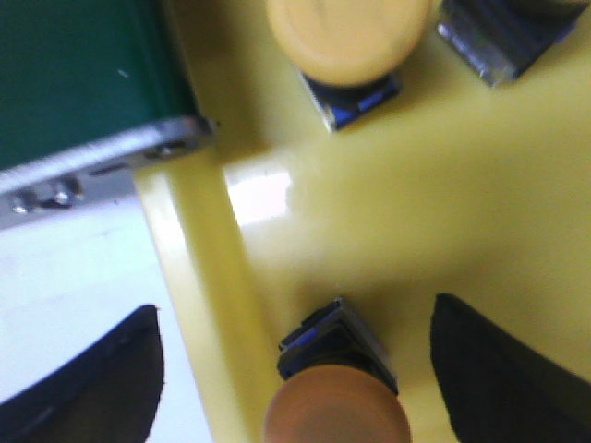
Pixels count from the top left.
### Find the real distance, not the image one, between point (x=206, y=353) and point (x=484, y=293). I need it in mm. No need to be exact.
Roughly 111 millimeters.

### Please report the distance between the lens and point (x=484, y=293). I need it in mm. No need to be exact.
Roughly 182 millimeters.

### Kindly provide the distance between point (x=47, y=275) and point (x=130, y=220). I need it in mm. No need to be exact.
Roughly 45 millimeters.

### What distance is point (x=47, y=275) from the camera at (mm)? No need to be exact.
Roughly 201 millimeters.

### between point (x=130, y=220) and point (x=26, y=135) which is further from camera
Point (x=130, y=220).

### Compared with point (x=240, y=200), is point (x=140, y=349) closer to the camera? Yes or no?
Yes.

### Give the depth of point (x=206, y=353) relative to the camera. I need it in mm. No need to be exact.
Roughly 167 millimeters.

